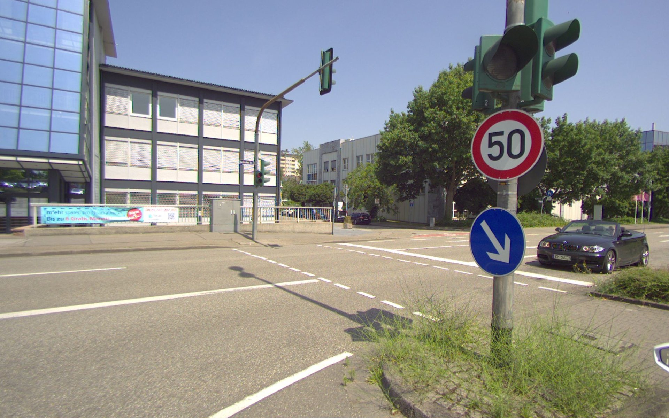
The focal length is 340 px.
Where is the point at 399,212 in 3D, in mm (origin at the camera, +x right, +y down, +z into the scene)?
(9295, 124, 50960)

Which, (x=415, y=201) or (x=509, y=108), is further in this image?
(x=415, y=201)

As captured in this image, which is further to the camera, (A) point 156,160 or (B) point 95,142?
(A) point 156,160

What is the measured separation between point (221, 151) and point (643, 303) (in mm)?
27486

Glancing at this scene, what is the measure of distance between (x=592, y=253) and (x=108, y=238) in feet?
51.1

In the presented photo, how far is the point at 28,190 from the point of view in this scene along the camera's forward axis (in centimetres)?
1762

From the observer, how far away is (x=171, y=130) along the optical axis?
26.2m

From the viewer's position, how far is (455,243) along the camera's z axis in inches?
587

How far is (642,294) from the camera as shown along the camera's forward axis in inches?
230

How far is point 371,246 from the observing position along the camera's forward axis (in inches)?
524

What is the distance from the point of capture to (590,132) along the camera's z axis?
44866 millimetres

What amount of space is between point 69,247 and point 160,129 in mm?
17396

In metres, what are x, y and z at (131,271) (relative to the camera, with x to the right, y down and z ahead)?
(-4.55, 1.26, 7.58)

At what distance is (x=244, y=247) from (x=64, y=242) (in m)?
5.84

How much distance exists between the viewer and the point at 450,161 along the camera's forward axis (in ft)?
97.4

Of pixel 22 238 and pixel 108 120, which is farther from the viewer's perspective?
pixel 108 120

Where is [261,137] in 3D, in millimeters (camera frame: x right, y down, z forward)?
(-6559, -6167, 29593)

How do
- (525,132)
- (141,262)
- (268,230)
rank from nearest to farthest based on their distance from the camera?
1. (525,132)
2. (141,262)
3. (268,230)

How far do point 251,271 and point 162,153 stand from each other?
22194mm

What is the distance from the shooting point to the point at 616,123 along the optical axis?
44.4 meters

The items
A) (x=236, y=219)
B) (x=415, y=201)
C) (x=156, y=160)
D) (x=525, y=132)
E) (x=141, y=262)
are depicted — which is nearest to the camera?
(x=525, y=132)

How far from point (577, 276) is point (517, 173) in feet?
21.1

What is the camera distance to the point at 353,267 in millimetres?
8644
